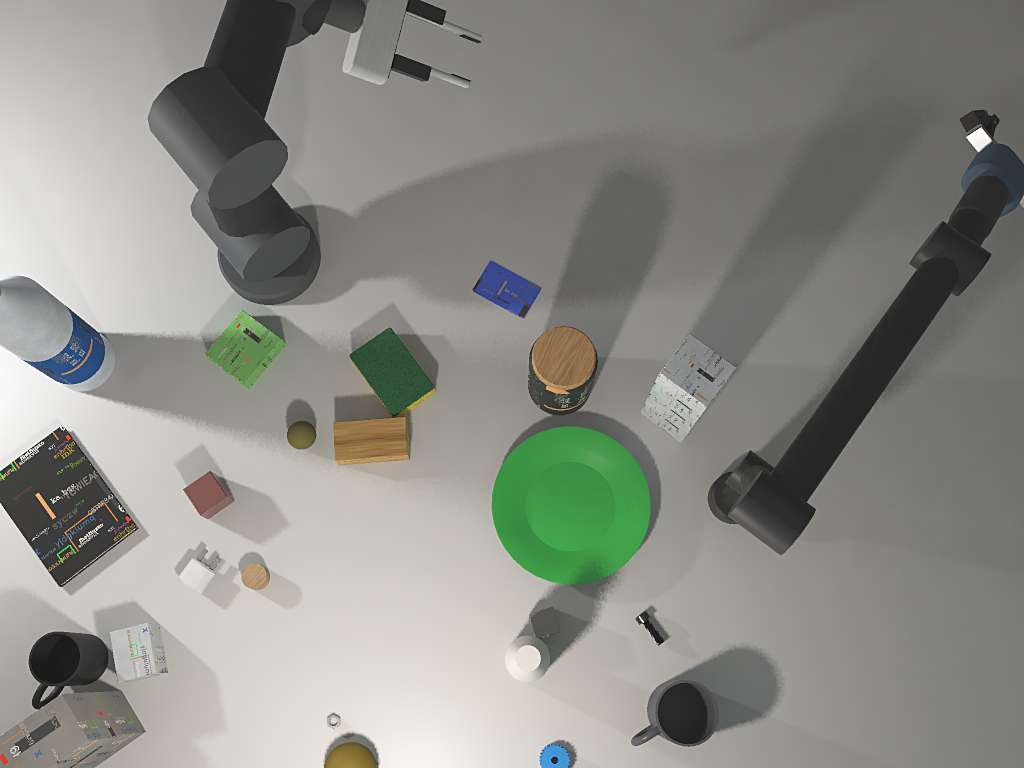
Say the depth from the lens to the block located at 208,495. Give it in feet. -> Around 5 ft
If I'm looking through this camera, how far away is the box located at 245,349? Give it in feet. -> Around 5 ft
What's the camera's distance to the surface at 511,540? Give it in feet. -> Around 5 ft
